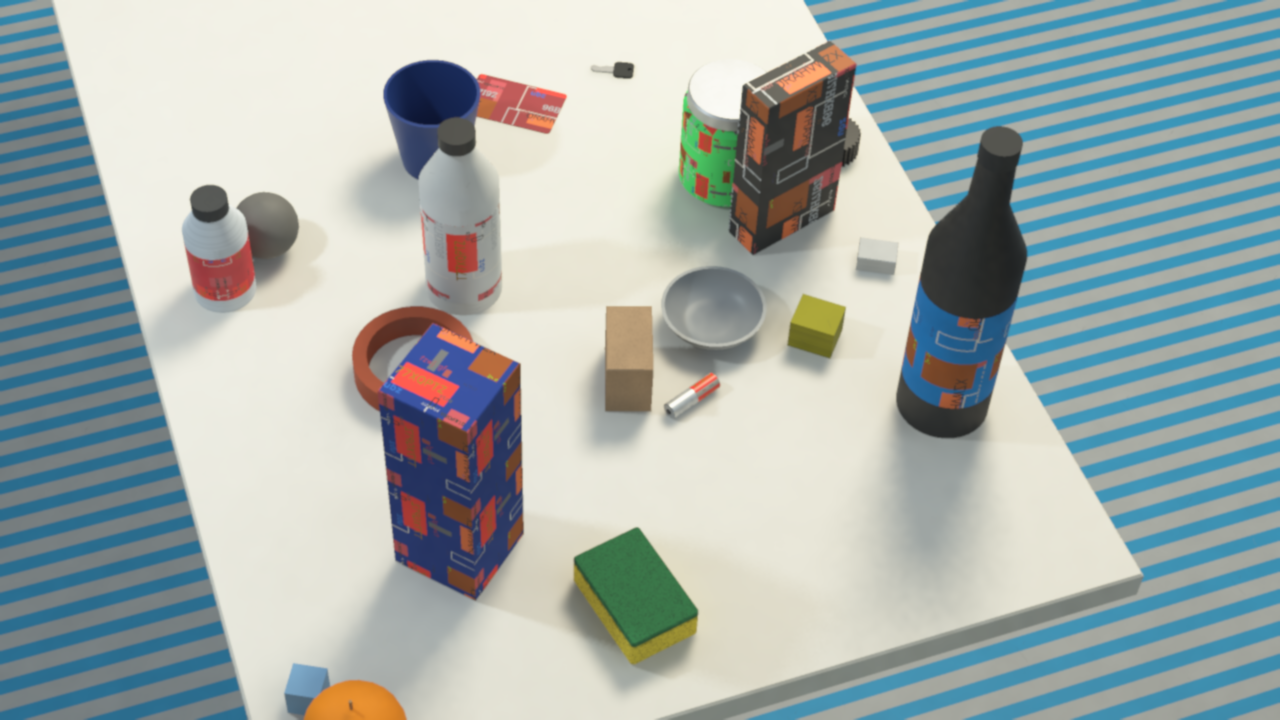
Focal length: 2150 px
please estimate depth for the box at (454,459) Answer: I'd estimate 4.9 ft.
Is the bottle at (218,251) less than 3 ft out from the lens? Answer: nope
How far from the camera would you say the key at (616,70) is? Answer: Estimated at 6.5 ft.
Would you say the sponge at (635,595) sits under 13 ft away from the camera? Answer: yep
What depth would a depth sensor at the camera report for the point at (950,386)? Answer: It's roughly 5.5 ft from the lens.
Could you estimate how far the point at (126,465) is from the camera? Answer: Roughly 9.0 ft.
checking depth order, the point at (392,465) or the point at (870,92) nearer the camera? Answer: Looks like the point at (392,465).
